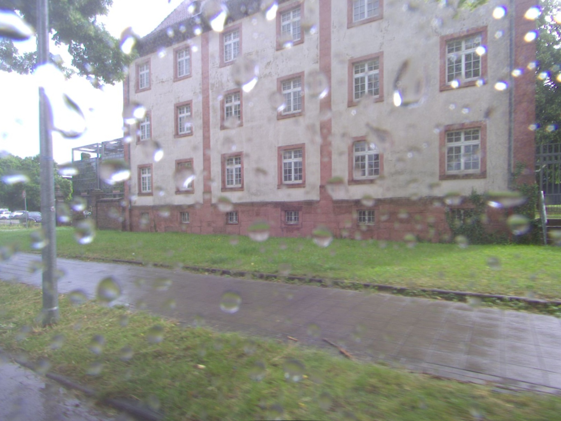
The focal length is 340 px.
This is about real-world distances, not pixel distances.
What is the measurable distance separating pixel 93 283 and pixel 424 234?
11596mm

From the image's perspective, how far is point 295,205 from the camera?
55.1ft

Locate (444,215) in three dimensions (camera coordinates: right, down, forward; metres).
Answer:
(6.34, 0.18, 13.20)

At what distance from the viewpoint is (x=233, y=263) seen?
8.12m

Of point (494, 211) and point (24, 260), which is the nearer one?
point (24, 260)

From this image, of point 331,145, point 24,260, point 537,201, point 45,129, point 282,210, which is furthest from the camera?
point 282,210

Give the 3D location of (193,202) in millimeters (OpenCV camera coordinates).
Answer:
(-5228, -453, 20683)

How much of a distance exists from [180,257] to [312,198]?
8.33 metres

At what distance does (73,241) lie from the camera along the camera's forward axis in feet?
47.7

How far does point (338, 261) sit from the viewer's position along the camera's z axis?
8.06 m

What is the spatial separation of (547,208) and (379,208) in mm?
5720

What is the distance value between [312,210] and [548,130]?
64.3ft

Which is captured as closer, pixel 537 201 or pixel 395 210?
pixel 537 201

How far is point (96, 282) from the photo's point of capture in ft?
23.3

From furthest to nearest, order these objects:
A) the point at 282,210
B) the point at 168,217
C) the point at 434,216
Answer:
the point at 168,217
the point at 282,210
the point at 434,216

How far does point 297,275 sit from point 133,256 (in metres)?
5.41

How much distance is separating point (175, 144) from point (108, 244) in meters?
9.93

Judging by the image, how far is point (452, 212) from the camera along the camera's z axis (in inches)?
519

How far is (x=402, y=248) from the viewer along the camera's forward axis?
1044 centimetres

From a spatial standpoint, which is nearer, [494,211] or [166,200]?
[494,211]

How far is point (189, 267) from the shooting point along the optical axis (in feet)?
26.7

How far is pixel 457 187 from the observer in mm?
13001

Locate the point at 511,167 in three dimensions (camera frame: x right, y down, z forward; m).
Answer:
(8.02, -1.44, 11.86)
